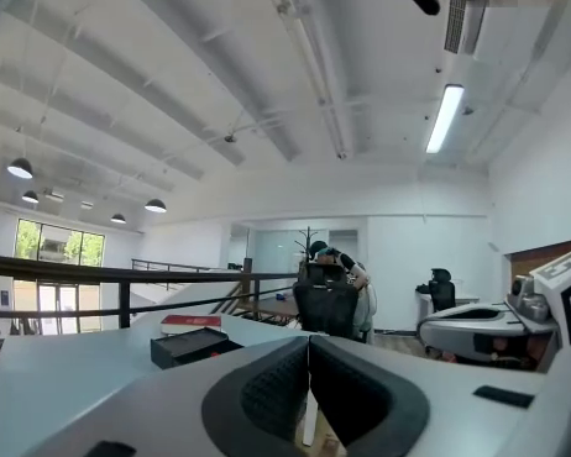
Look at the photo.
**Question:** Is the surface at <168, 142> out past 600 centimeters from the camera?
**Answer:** Nope

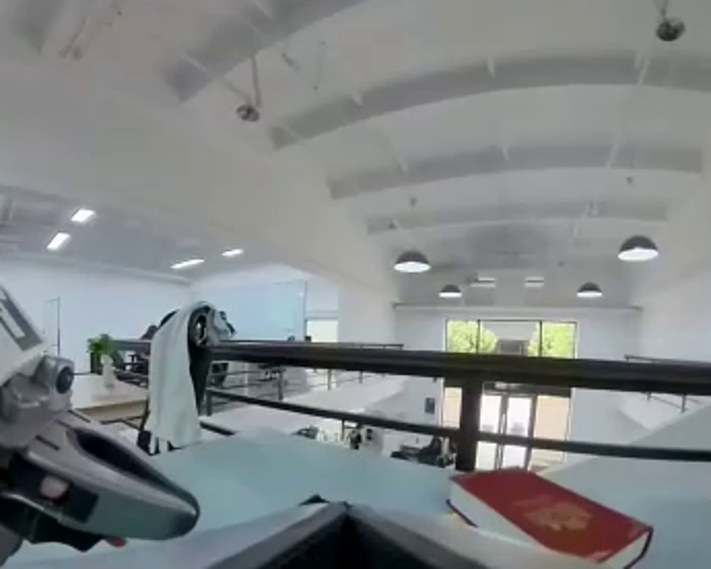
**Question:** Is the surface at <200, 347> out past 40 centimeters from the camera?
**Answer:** Yep

